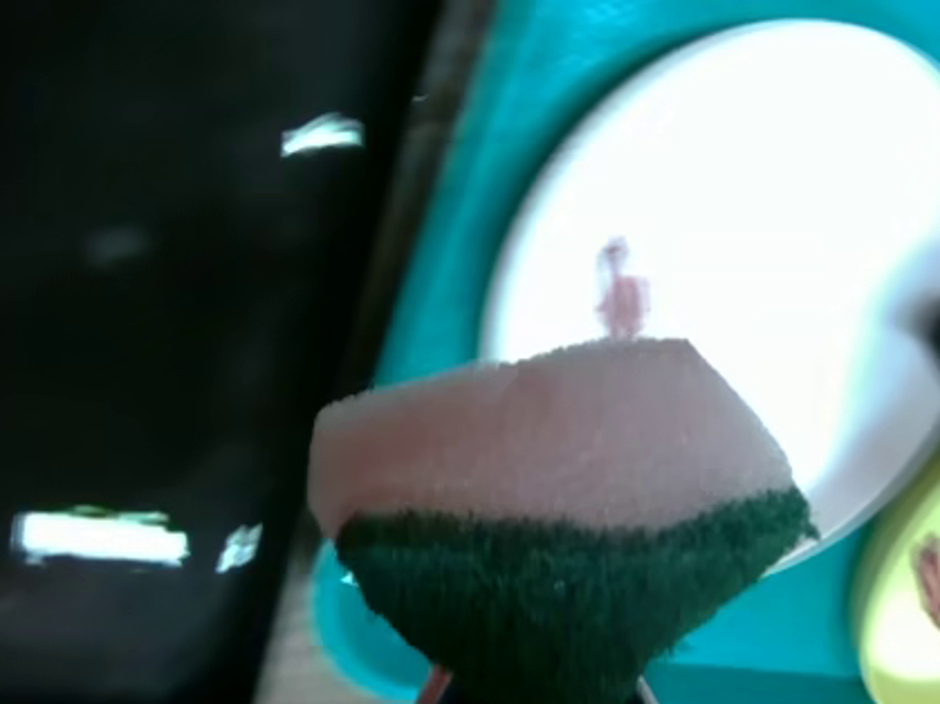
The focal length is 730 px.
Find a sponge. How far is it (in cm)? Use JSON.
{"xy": [553, 496], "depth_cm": 6.7}
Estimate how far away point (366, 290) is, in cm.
20.5
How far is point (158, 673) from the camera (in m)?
0.229
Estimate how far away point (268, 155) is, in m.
0.184
